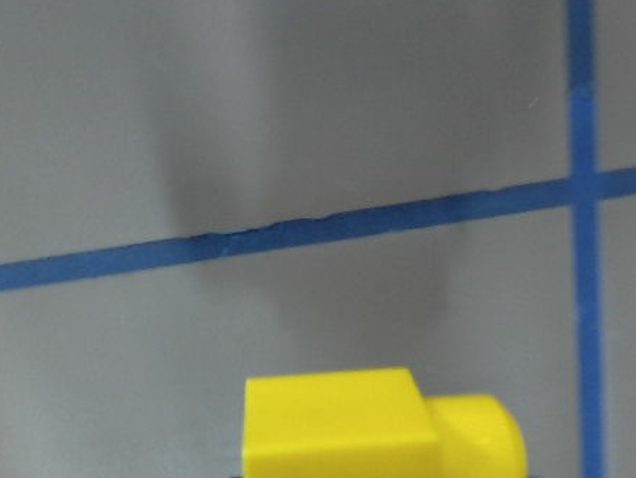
### Camera distance of pixel [84, 170] (m)?
Approximately 0.229 m.

### I'd like the distance from the camera to pixel [63, 434]. Use m.
Approximately 0.247 m.

### Is pixel [509, 42] more distant from the camera than 0.09 m? Reply YES or NO.
YES.

### Distance from camera to pixel [409, 367]: does it exceed 0.12 m? Reply YES or NO.
YES.

### Depth to pixel [609, 120], please. Use m.
Approximately 0.230 m.

### Looking at this photo, what's the depth of pixel [129, 407] (m)?
Approximately 0.246 m.

